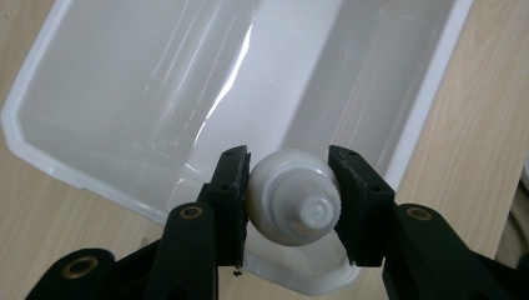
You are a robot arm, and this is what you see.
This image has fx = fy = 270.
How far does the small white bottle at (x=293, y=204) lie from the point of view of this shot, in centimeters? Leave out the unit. 7.8
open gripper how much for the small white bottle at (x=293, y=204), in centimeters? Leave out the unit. 2.9
